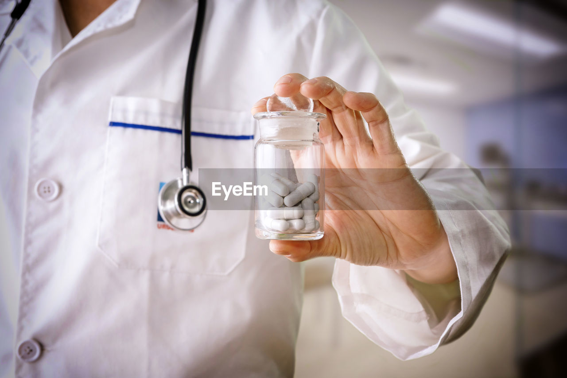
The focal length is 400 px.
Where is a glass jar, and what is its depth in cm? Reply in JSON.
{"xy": [289, 176], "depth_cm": 27.8}
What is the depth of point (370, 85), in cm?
35.2
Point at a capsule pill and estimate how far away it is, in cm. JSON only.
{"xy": [285, 212], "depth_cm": 25.6}
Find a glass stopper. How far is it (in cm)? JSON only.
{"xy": [289, 103], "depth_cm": 26.5}
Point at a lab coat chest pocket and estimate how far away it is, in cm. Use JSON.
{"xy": [159, 165], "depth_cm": 31.9}
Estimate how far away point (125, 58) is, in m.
0.331
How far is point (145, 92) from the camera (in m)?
0.329
